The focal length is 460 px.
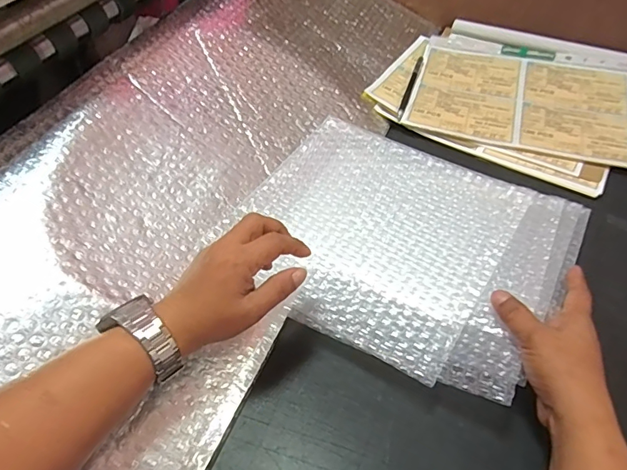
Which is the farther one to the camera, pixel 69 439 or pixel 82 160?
pixel 82 160

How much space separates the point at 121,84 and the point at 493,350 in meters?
0.470

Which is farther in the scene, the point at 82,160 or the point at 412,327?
the point at 82,160

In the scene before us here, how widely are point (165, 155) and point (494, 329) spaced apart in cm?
36.7

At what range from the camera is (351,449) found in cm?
36.9

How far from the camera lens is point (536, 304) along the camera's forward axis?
0.398m

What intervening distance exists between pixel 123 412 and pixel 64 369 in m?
0.049

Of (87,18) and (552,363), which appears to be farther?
(87,18)

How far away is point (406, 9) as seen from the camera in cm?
79.9

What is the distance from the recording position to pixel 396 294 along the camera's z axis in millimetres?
424

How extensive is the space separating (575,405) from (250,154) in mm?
394

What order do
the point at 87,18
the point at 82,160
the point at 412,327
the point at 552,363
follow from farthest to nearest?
the point at 87,18
the point at 82,160
the point at 412,327
the point at 552,363

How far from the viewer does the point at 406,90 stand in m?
0.671

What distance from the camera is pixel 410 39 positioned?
2.481 ft

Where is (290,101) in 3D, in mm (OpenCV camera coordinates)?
(-30, -173, 601)

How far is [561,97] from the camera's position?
25.78 inches

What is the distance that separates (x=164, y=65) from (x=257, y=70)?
117 millimetres

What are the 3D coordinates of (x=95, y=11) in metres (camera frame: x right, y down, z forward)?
(-0.253, -0.260, 0.540)

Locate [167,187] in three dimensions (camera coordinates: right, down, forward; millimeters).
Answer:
(-151, -49, 479)

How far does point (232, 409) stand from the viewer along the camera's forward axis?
1.274ft

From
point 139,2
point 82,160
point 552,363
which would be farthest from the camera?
point 139,2

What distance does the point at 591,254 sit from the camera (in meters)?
0.491

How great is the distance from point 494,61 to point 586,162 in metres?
0.232
